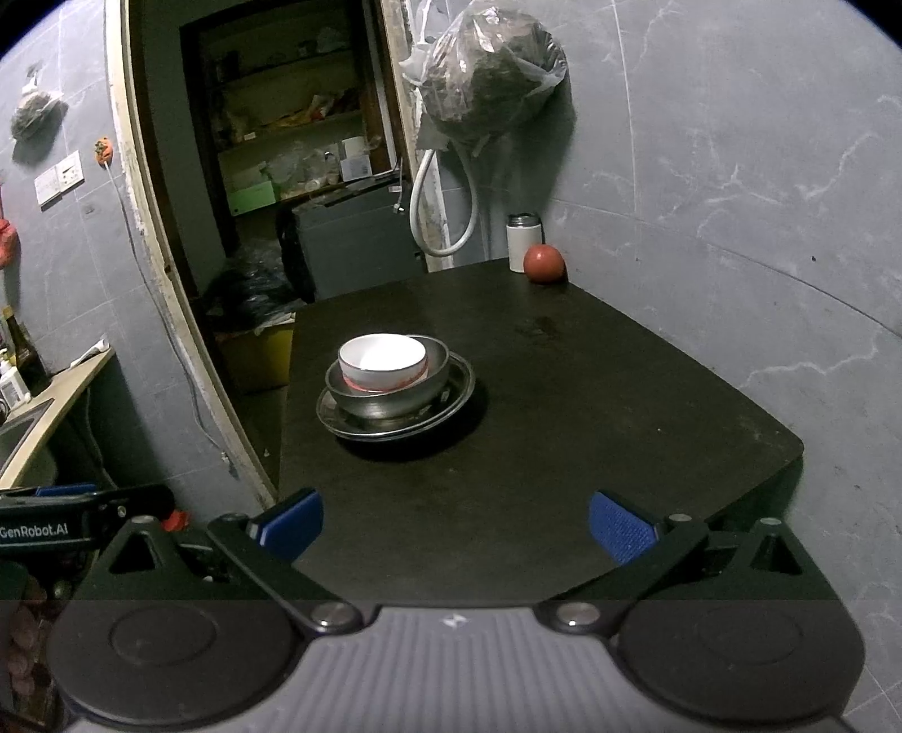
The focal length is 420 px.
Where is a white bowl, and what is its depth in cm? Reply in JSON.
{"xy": [377, 362], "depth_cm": 39.6}
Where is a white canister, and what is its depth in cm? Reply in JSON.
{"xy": [524, 227], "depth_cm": 73.7}
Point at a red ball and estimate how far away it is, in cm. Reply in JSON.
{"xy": [543, 263], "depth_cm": 69.3}
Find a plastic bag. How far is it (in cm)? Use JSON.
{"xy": [493, 70], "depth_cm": 48.0}
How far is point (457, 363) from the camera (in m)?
0.462
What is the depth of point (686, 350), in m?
0.476
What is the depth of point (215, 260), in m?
1.862
